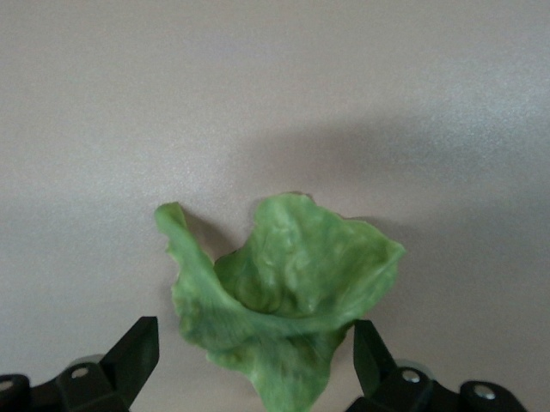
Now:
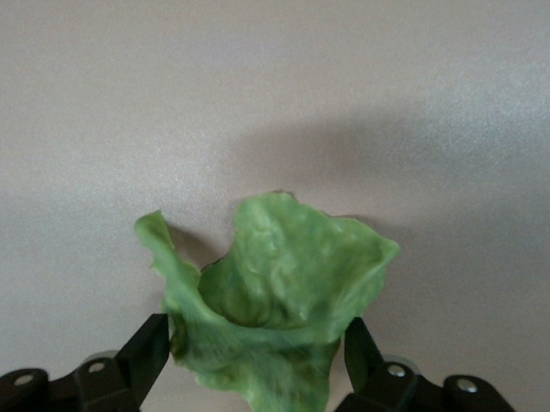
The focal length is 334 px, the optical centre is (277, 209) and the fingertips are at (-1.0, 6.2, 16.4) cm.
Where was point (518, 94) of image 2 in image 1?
[504, 93]
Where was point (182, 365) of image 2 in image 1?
[195, 343]
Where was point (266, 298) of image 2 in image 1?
[278, 289]
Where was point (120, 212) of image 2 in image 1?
[136, 202]
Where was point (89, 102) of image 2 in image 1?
[108, 100]
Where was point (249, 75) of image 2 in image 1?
[256, 76]
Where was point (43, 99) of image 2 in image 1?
[66, 97]
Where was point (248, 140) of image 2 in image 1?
[255, 135]
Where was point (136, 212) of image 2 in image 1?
[150, 202]
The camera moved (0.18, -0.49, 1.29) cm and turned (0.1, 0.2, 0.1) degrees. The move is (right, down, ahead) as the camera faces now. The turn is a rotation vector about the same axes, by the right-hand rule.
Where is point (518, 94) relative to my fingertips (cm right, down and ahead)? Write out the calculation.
Match in image 1: (504, 93)
Lens distortion: small
With the camera's turn undone = (504, 93) rotated by (-0.1, -0.2, -0.1) degrees = (502, 94)
Disparity in x = 502 − 518 = -16 px
Pixels from centre = 502 − 277 = 225 px
Depth = (focal length × move right − pixels from centre × move ahead) / disparity = (334 × 0.18 − 225 × 1.29) / (-16) = (60.12 − 290.25) / (-16) = -230.13 / (-16) = 14.4 cm
Right of the camera = (x − centre x) × depth / focal length = (518 − 277) × 14.4 / 334 = 10.4 cm
Down from the camera = (y − centre y) × depth / focal length = (94 − 209) × 14.4 / 334 = -5.0 cm
Offset = (right, down, depth) − fingertips = (10.4, -5.0, 14.4) − (-1.0, 6.2, 16.4) = (11.4, -11.2, -2.0) cm
Would the fingertips close on that exact spot? no
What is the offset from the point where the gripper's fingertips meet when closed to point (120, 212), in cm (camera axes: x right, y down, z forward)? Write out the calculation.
Match in image 1: (136, 202)
Lens distortion: small
With the camera's turn undone = (136, 202) rotated by (-0.1, -0.2, -0.1) degrees = (135, 203)
Disparity in x = 135 − 120 = 15 px
Pixels from centre = 135 − 277 = -142 px
Depth = (focal length × move right − pixels from centre × move ahead) / disparity = (334 × 0.18 − (-142) × 1.29) / 15 = (60.12 − (-183.18)) / 15 = 243.3 / 15 = 16.2 cm
Right of the camera = (x − centre x) × depth / focal length = (120 − 277) × 16.2 / 334 = -7.6 cm
Down from the camera = (y − centre y) × depth / focal length = (212 − 209) × 16.2 / 334 = 0.1 cm
Offset = (right, down, depth) − fingertips = (-7.6, 0.1, 16.2) − (-1.0, 6.2, 16.4) = (-6.6, -6.1, -0.2) cm
Would the fingertips close on that exact spot? no
